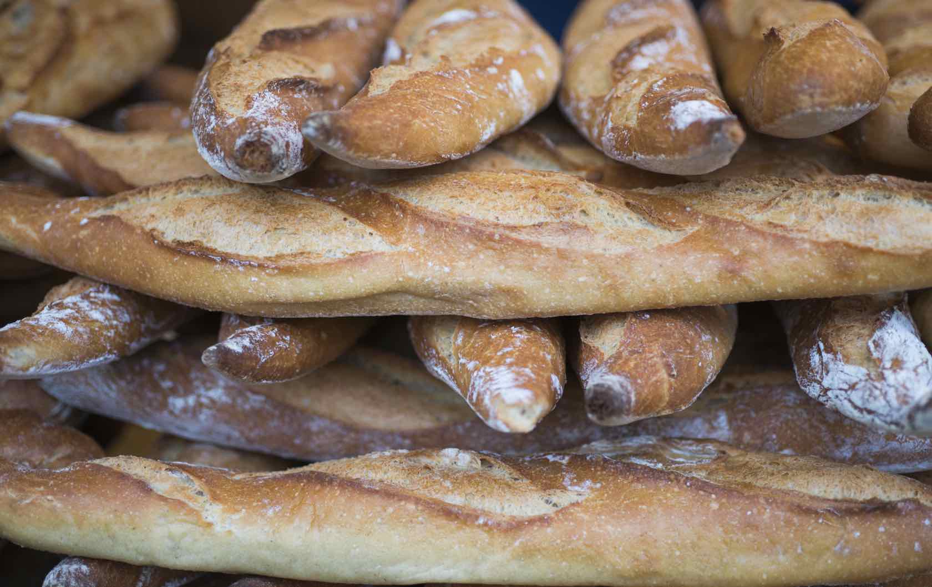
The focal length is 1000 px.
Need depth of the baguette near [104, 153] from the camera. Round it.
0.63 metres
